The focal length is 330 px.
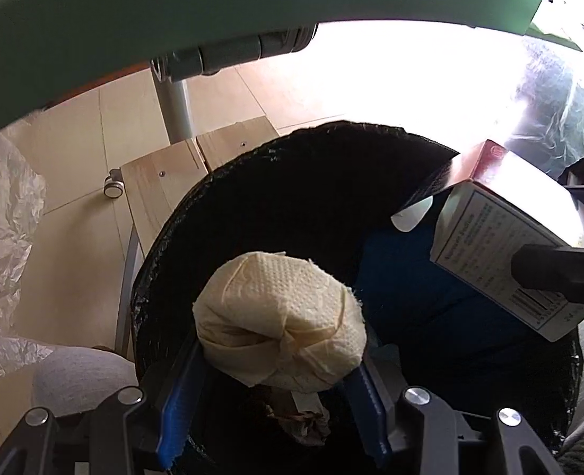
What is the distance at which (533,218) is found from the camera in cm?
9.3

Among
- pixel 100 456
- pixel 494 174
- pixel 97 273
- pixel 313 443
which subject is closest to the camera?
pixel 100 456

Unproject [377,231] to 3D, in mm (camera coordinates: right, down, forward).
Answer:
(63, -5, 233)

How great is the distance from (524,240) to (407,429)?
3.14 inches

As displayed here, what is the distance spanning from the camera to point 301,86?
4.007ft

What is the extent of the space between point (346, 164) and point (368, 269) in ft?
0.34

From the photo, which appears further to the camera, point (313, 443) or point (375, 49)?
point (375, 49)

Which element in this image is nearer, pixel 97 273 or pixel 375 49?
pixel 97 273

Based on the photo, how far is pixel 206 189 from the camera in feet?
0.48

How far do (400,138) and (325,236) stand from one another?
84 mm

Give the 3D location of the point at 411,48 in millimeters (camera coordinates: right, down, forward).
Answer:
(674, -1054, 1506)

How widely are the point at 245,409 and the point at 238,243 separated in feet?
0.43

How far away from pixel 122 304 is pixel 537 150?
0.88 m

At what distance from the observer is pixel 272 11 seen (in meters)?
0.08

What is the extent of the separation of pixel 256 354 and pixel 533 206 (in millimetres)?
111

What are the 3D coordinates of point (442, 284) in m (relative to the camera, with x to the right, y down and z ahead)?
(0.118, 0.035, 0.232)

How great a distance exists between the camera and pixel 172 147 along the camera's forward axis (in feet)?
1.50

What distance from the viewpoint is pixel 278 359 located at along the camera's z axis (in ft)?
0.28

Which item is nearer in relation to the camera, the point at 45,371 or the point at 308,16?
the point at 308,16

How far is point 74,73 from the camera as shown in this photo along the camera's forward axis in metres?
0.06

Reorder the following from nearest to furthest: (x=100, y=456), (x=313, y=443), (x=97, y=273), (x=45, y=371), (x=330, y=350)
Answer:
1. (x=100, y=456)
2. (x=330, y=350)
3. (x=45, y=371)
4. (x=313, y=443)
5. (x=97, y=273)

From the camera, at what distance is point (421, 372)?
0.852 ft

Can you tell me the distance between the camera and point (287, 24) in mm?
84
